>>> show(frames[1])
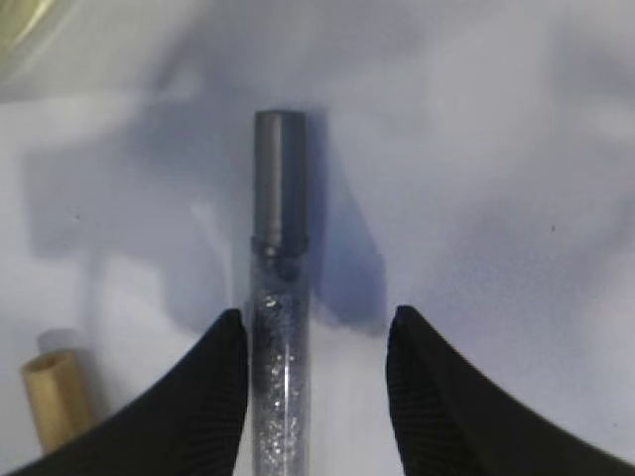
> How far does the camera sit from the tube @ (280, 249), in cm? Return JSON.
{"answer_cm": 11.1}
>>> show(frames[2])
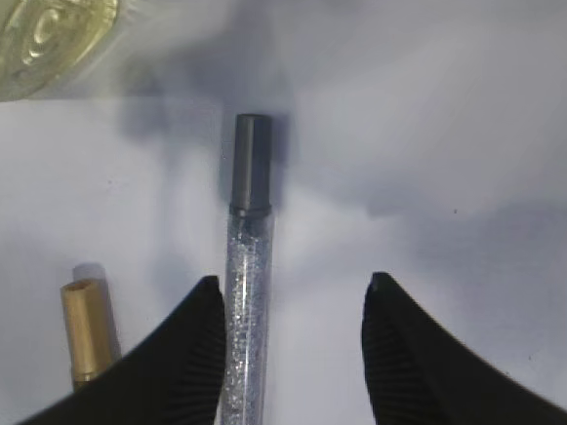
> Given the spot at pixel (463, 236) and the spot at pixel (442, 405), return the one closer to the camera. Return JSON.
{"answer": "spot at pixel (442, 405)"}
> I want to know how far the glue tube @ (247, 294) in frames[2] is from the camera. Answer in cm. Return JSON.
{"answer_cm": 16.5}
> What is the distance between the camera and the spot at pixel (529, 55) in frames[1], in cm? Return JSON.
{"answer_cm": 11.2}
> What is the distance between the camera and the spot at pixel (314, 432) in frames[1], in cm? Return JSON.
{"answer_cm": 13.6}
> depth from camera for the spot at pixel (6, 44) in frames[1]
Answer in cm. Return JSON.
{"answer_cm": 10.7}
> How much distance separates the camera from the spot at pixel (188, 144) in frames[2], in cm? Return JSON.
{"answer_cm": 16.3}
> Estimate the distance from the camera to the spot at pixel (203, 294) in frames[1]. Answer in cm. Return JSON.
{"answer_cm": 12.6}
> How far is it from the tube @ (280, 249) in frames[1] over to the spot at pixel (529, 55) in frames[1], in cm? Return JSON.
{"answer_cm": 7.2}
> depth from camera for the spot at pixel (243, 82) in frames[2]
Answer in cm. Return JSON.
{"answer_cm": 15.6}
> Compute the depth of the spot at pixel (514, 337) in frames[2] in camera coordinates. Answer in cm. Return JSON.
{"answer_cm": 16.7}
